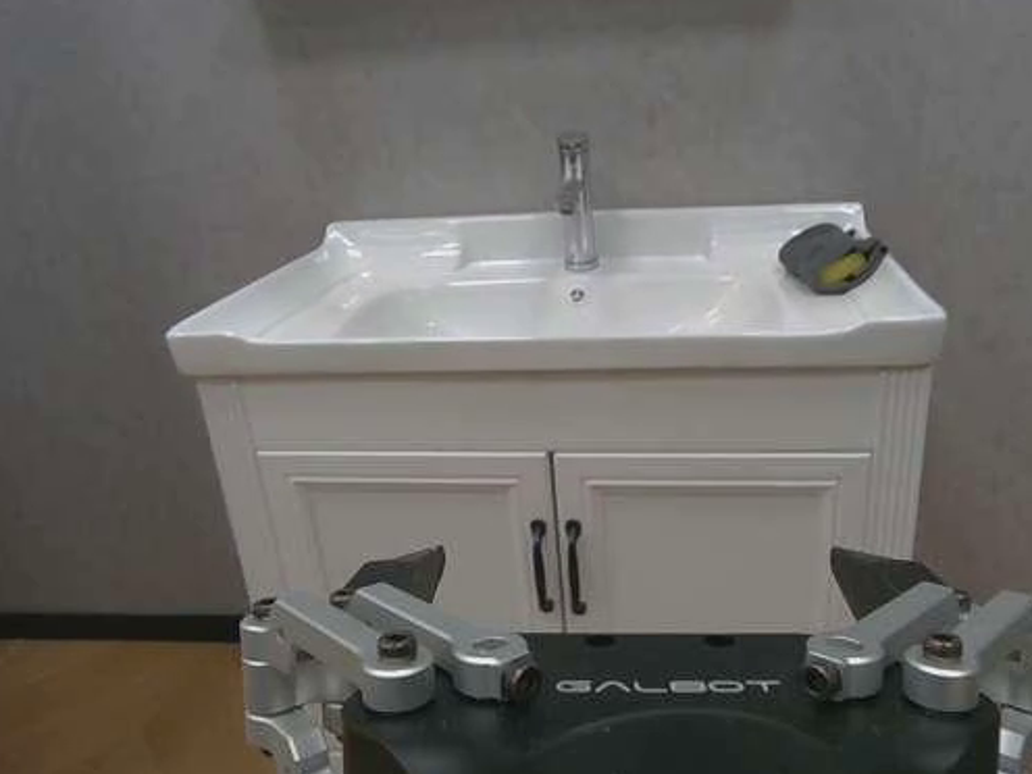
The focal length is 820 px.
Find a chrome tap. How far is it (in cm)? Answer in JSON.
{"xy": [575, 146], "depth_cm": 108.7}
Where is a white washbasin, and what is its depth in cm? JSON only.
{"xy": [689, 288], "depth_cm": 111.5}
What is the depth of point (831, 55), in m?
1.113
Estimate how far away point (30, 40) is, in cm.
119.1
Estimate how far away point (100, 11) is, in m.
1.167
